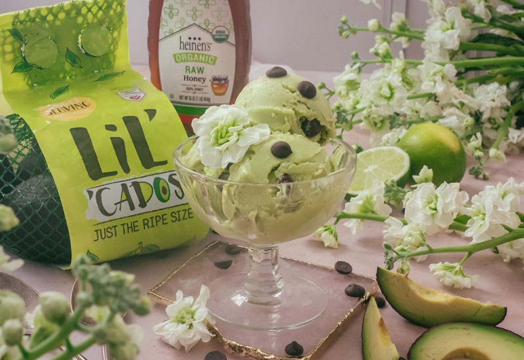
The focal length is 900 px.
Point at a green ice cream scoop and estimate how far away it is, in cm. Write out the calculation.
Location: (289, 106)
Endpoints: (243, 89), (333, 124)
Apparent size = sqrt((333 - 243)^2 + (124 - 89)^2) = 97 px
True size: about 5.2 cm
Distance from the camera = focal length * true size / apparent size = 900 * 5.2 / 97 = 48.2 cm
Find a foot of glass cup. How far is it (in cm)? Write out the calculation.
Location: (264, 295)
Endpoints: (211, 292), (326, 299)
Apparent size = sqrt((326 - 211)^2 + (299 - 292)^2) = 115 px
True size: about 6.4 cm
Distance from the camera = focal length * true size / apparent size = 900 * 6.4 / 115 = 50.1 cm
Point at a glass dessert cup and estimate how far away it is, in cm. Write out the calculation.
Location: (264, 236)
Endpoints: (254, 329), (329, 141)
Apparent size = sqrt((329 - 254)^2 + (329 - 141)^2) = 202 px
True size: about 10.6 cm
Distance from the camera = focal length * true size / apparent size = 900 * 10.6 / 202 = 47.2 cm
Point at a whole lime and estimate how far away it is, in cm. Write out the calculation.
Location: (435, 152)
Endpoints: (407, 131), (463, 174)
Apparent size = sqrt((463 - 407)^2 + (174 - 131)^2) = 71 px
True size: about 4.8 cm
Distance from the camera = focal length * true size / apparent size = 900 * 4.8 / 71 = 60.8 cm
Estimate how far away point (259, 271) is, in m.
0.504
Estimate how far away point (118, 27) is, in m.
0.569
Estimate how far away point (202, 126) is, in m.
0.470
